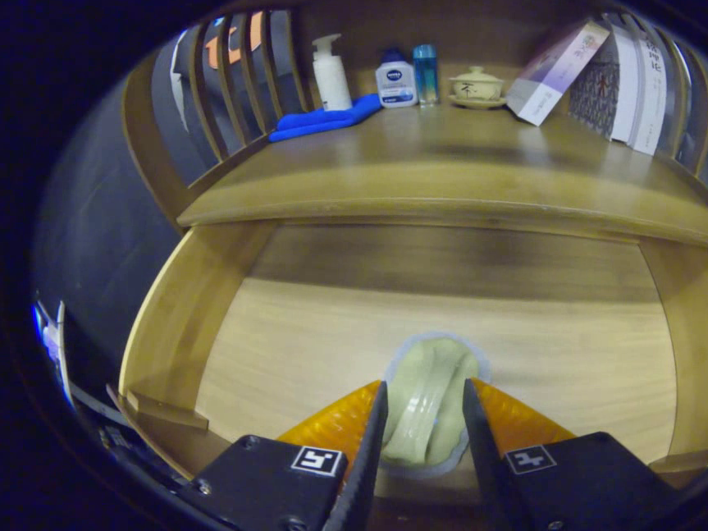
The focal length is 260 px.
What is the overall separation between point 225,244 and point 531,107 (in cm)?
39.3

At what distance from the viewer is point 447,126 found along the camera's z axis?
231 millimetres

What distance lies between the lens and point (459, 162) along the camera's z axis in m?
0.162

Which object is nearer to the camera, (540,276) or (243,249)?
(540,276)

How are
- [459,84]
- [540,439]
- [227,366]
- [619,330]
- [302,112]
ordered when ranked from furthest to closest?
1. [302,112]
2. [459,84]
3. [227,366]
4. [619,330]
5. [540,439]

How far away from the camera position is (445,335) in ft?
0.657

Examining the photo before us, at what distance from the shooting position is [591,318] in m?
0.161

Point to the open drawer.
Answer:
(696, 340)

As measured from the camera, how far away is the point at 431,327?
0.686ft

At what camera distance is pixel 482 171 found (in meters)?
0.147

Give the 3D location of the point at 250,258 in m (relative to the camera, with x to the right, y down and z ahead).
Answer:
(-0.136, -0.012, 0.325)

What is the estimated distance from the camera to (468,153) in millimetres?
171

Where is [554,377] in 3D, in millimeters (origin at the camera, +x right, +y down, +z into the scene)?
(149, 102, 143)

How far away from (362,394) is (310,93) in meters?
0.535

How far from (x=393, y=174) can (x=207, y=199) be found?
0.205 m

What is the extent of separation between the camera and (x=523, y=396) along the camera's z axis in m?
0.143

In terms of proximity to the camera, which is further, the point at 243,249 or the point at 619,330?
the point at 243,249

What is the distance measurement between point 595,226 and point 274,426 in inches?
11.53
